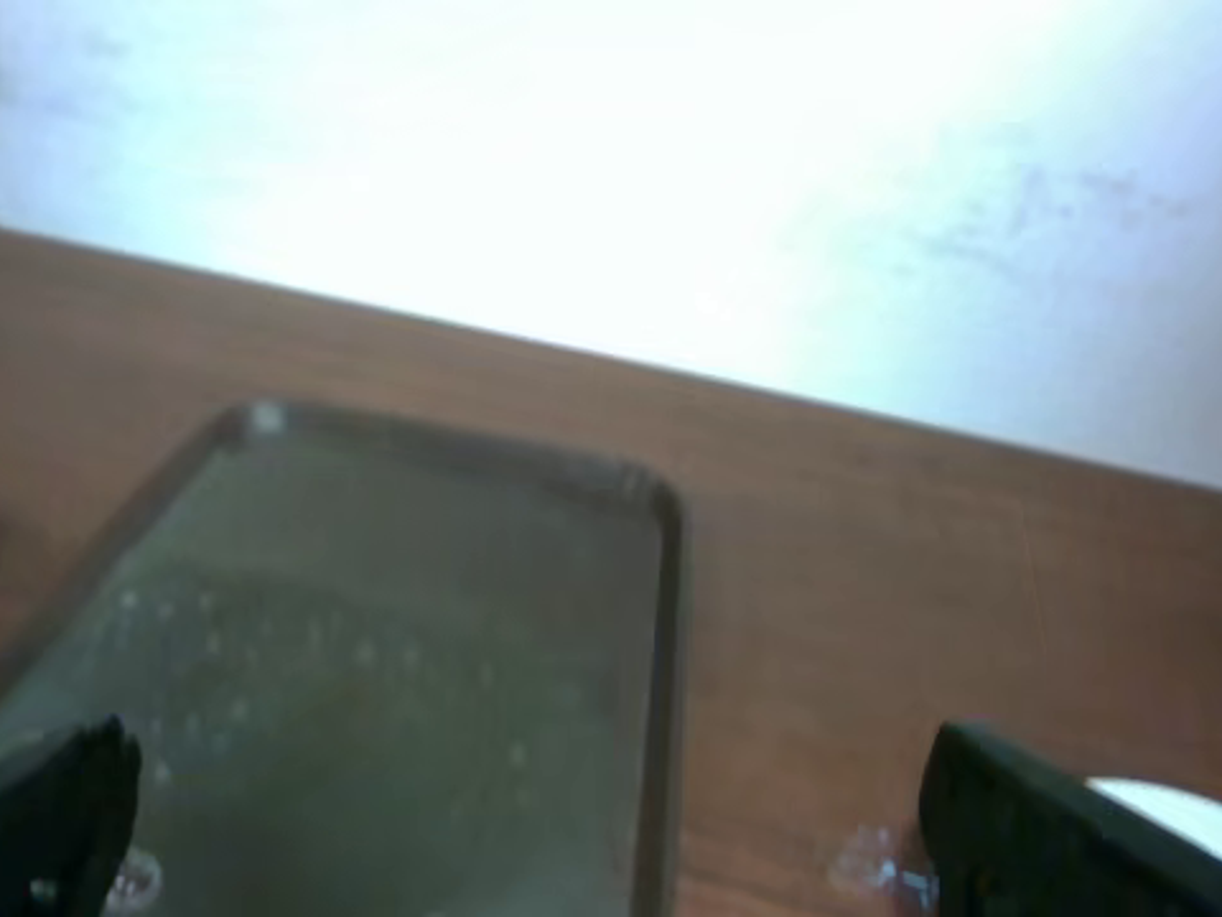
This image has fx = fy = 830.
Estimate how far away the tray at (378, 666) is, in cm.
38.4
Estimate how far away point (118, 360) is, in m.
0.60
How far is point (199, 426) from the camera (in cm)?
53.7
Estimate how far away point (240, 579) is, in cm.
42.6
